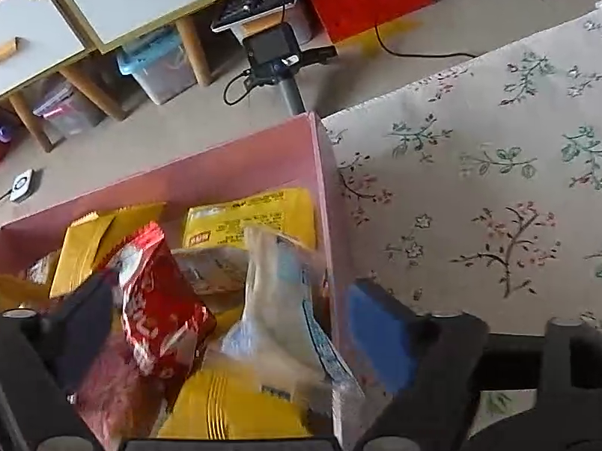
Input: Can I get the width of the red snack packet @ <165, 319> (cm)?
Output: 3.3
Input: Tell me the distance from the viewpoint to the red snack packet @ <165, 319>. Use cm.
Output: 21.6
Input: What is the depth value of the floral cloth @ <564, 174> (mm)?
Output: 249
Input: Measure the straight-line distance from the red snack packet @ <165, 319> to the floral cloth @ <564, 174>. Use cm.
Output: 20.8
